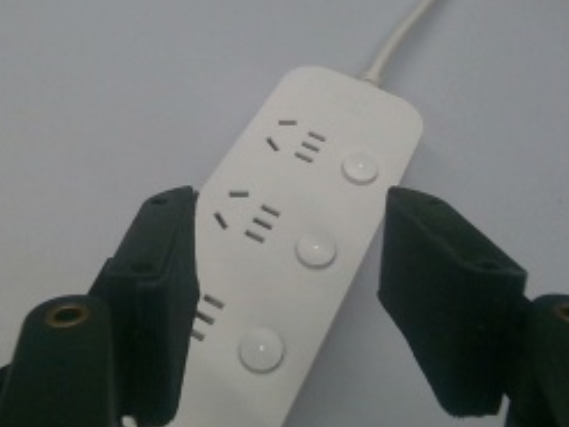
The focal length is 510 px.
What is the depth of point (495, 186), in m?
0.24
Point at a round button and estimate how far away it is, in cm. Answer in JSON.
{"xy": [261, 346], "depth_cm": 16.6}
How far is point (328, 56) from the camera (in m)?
0.29
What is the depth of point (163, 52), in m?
0.28
